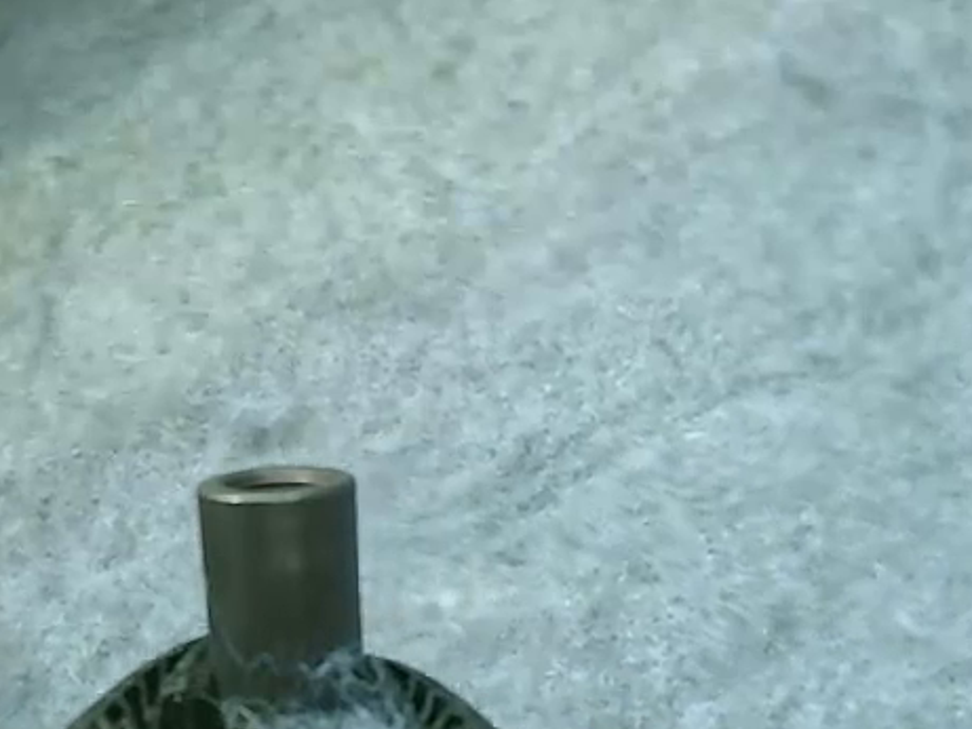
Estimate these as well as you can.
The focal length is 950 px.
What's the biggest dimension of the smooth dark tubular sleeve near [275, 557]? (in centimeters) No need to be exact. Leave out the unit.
3

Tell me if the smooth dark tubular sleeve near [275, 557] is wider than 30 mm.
No

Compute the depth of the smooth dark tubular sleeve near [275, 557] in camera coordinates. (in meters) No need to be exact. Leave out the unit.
0.10

